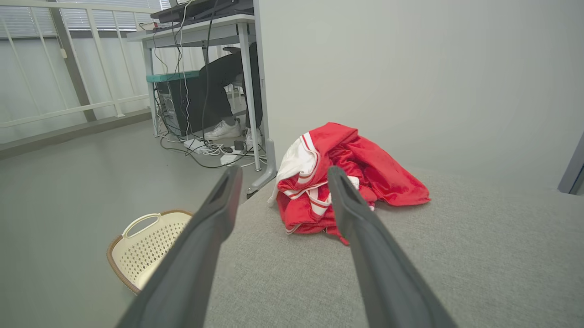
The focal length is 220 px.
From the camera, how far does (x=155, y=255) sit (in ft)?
2.287

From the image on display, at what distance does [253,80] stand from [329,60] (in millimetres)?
536

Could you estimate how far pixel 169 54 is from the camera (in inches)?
73.98

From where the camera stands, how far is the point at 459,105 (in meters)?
0.616

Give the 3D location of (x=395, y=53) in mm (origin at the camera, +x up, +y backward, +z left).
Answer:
(320, -650, -311)

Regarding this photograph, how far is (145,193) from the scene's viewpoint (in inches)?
46.56

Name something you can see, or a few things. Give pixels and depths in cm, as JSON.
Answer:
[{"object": "garment", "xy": [365, 169], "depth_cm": 36.1}]

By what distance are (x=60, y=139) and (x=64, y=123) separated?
168 millimetres

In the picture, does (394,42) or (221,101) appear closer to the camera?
(394,42)

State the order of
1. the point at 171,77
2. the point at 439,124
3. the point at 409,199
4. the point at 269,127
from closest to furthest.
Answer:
the point at 409,199 < the point at 439,124 < the point at 269,127 < the point at 171,77

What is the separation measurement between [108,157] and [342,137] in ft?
6.536

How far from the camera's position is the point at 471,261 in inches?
9.55

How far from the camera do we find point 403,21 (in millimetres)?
610

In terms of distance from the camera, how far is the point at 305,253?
11.07 inches

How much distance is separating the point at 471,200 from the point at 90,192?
1.688 metres

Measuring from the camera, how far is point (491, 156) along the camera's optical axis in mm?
618

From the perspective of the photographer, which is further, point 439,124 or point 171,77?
point 171,77

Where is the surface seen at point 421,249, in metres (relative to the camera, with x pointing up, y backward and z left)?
(-0.108, -0.265, -0.158)
